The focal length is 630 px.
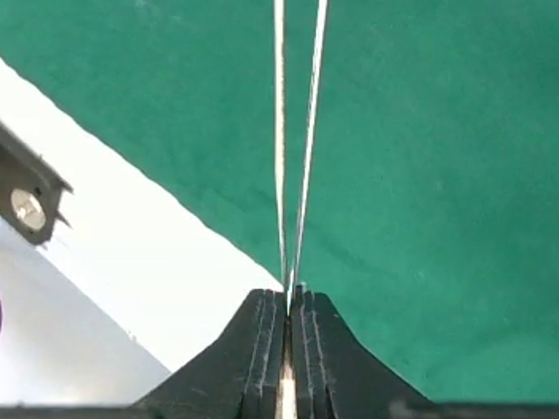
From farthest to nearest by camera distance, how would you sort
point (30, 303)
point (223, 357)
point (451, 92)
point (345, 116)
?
point (30, 303) > point (345, 116) > point (451, 92) > point (223, 357)

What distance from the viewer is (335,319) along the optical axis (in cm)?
12.0

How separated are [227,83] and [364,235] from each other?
9.0 centimetres

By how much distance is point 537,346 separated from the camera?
0.253 meters

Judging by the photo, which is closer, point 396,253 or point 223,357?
point 223,357

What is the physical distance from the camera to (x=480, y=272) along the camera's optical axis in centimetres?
25.2

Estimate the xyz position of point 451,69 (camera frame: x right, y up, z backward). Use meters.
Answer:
(0.061, 0.050, -0.221)

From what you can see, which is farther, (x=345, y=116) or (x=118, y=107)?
(x=118, y=107)

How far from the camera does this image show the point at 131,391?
46.3cm

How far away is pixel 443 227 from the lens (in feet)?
0.826

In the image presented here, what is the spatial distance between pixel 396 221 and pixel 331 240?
0.036 m

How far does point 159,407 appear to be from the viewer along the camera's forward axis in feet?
0.256

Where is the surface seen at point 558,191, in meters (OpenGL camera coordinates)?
(0.099, 0.007, -0.220)

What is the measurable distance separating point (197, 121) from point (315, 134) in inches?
2.53

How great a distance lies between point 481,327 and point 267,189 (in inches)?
4.47

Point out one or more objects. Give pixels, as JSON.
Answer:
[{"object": "tweezers", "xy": [280, 76]}]

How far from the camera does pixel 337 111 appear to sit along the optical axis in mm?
255

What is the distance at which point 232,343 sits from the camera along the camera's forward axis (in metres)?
0.105
